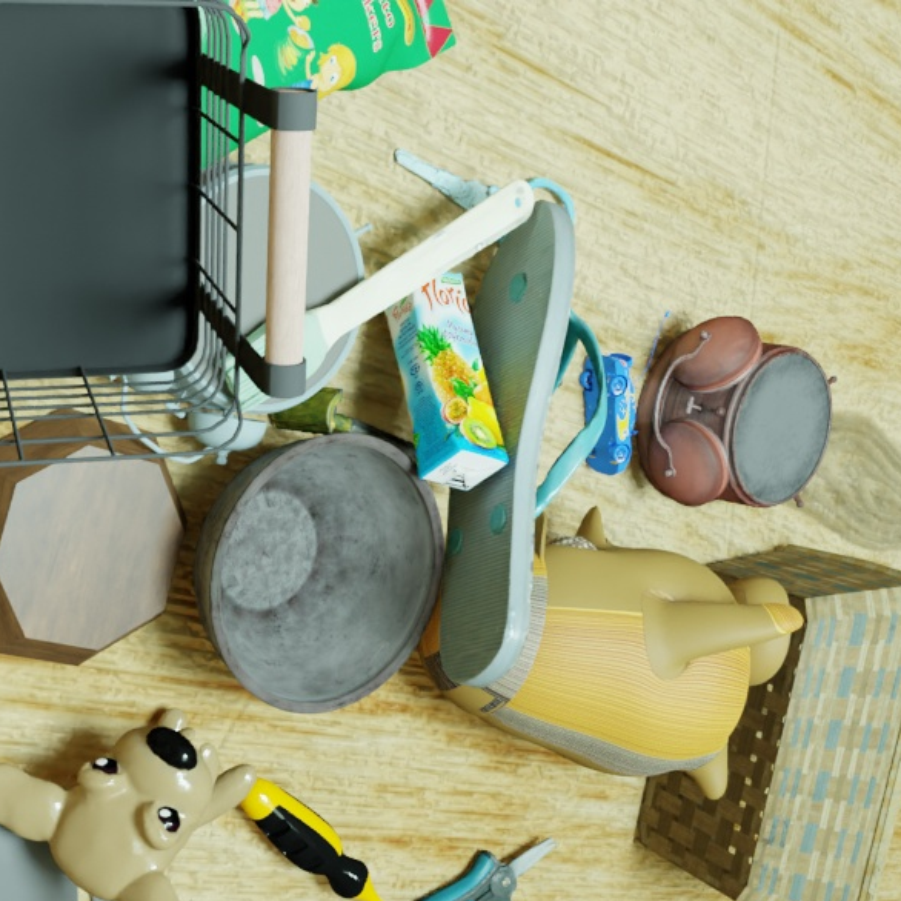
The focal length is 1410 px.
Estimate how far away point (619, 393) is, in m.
0.86
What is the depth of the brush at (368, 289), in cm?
71.2
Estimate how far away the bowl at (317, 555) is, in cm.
73.7
